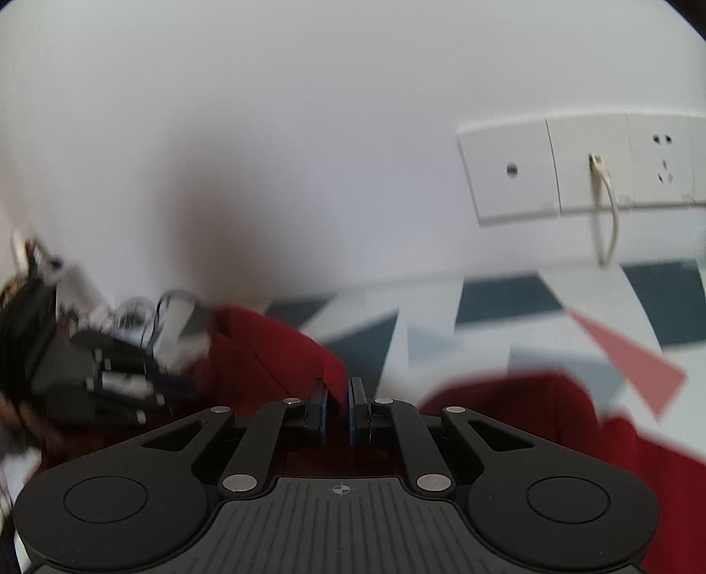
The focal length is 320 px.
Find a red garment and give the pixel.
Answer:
(287, 353)

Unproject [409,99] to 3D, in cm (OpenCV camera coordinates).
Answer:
(6.7, -18.3, 25.2)

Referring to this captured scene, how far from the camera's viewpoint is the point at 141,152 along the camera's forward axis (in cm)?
40.1

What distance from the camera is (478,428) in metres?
0.08

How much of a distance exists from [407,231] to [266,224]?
17.6 centimetres

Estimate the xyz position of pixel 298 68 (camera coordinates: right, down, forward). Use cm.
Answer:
(-3.6, -23.2, 26.6)

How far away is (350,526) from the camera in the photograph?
0.148ft

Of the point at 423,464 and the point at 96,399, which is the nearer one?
the point at 423,464

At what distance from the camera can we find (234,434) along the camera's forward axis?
0.08m

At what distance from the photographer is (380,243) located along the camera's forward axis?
0.36 metres

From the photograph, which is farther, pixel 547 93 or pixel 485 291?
pixel 485 291

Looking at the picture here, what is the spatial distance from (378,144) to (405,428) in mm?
283

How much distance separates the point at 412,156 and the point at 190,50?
28.9 cm

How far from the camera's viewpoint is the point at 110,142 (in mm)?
405

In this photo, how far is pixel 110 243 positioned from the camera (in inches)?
22.84

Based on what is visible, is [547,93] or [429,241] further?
[429,241]

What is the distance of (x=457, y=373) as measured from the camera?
0.25m

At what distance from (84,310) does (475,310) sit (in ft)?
3.07
